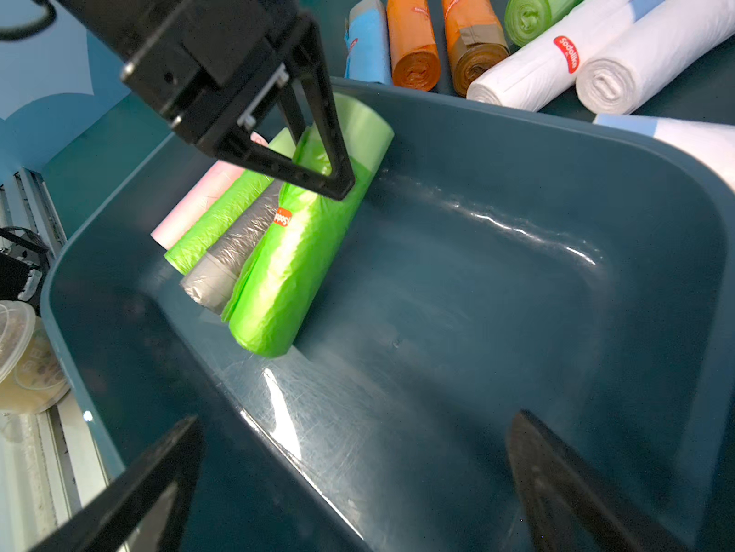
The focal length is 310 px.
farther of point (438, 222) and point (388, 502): point (438, 222)
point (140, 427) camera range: 16 cm
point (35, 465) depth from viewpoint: 23 cm
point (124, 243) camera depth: 25 cm
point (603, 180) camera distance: 17 cm
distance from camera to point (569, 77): 24 cm
